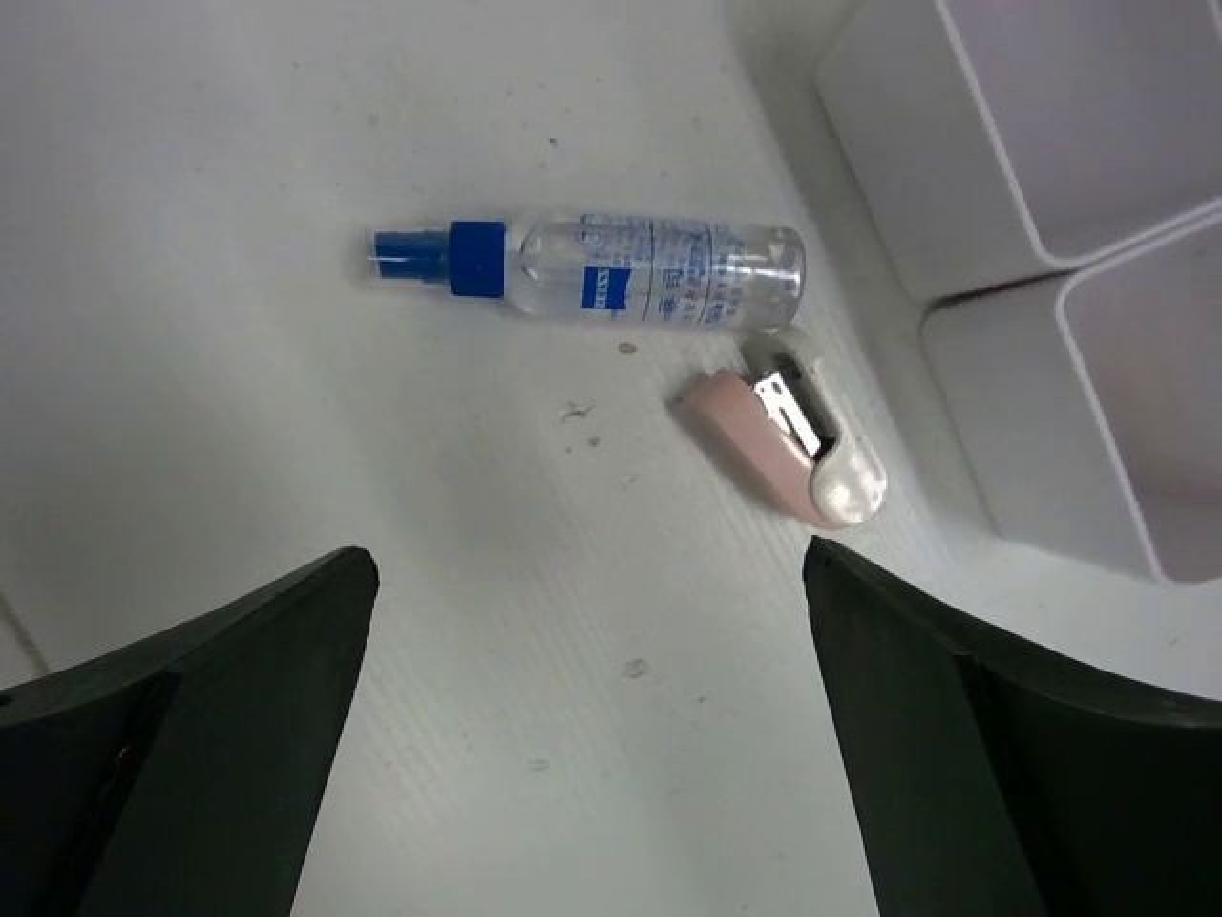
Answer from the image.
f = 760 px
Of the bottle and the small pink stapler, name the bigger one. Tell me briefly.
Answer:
The bottle is bigger in reality.
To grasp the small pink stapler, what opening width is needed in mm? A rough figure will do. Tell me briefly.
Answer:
Close to 36mm.
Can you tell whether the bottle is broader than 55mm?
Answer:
no
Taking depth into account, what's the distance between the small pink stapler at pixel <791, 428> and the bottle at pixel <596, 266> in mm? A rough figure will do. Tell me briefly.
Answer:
Estimated: 79mm.
